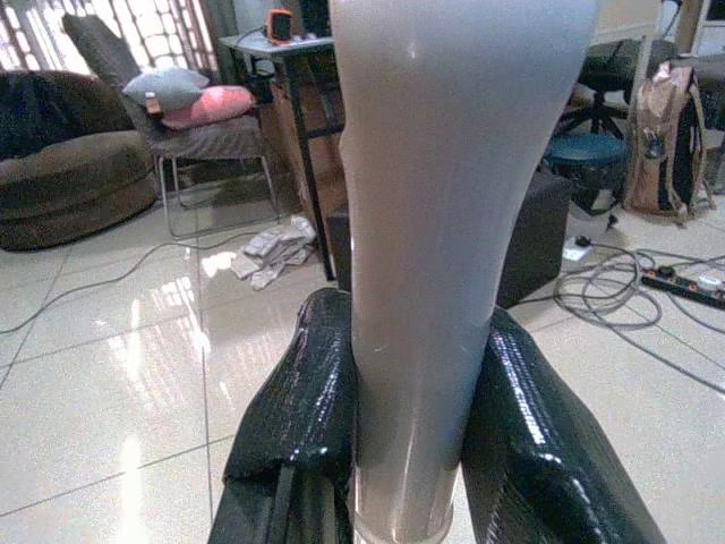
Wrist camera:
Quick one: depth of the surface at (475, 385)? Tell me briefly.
Its depth is about 7.2cm.

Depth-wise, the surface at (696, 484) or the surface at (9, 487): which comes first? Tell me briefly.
The surface at (696, 484).

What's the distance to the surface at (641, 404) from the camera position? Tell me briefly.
It's roughly 88.7cm from the lens.

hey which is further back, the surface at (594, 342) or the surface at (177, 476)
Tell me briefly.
Farther: the surface at (594, 342)

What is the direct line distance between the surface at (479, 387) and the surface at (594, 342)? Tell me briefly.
Around 109.2cm, point to point.

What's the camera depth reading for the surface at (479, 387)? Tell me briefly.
Its depth is about 7.2cm.

